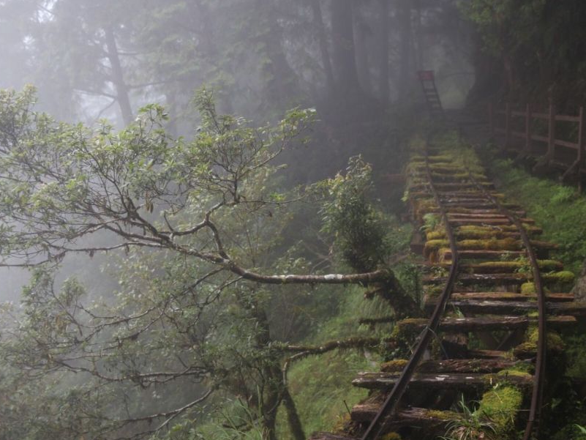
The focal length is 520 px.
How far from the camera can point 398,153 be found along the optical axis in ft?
61.4

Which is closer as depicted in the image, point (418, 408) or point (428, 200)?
point (418, 408)

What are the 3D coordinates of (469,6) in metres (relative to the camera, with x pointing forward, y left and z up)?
(17.57, -5.93, 7.15)

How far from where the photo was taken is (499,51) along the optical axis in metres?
18.2

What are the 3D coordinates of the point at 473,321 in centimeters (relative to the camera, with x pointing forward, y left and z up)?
(582, -202, -113)

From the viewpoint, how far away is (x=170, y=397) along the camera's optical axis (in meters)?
15.5

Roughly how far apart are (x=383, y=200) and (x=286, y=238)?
3.56m

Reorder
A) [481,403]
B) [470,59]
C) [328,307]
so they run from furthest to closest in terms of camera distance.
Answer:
[470,59], [328,307], [481,403]

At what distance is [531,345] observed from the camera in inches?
203

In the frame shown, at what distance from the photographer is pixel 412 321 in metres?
5.96

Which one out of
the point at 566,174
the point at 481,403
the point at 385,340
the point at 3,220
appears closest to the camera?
the point at 481,403

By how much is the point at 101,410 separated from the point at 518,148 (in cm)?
1304

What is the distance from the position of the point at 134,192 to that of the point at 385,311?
15.4 ft

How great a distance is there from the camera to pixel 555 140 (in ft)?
38.2

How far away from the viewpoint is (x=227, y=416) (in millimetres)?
6260

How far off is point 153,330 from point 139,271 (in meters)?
1.57

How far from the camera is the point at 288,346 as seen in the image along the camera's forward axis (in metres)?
7.67

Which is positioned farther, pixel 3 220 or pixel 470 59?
pixel 470 59

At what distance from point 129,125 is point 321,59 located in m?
23.7

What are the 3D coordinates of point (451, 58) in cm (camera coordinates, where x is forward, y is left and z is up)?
(3617, -1100, 1119)

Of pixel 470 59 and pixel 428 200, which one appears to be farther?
pixel 470 59

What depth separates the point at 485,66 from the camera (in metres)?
23.8

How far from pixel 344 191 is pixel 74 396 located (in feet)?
19.0
